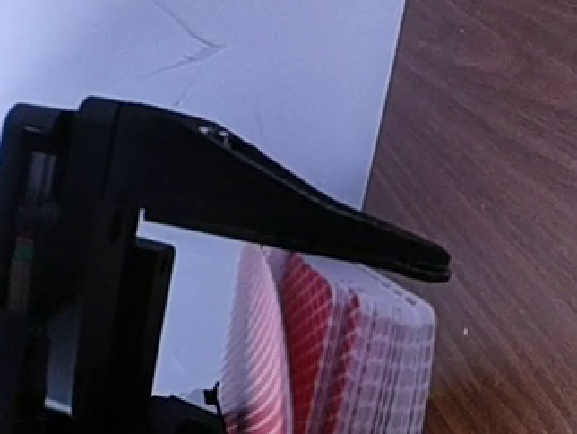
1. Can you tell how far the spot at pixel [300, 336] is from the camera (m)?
0.117 m.
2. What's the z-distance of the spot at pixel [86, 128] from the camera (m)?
0.117 m.
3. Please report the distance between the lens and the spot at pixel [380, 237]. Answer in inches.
5.2 in.
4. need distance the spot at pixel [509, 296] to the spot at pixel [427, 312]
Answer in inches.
10.1 in.
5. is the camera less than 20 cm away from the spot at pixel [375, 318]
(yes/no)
Yes.
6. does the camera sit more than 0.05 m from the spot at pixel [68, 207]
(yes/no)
Yes.
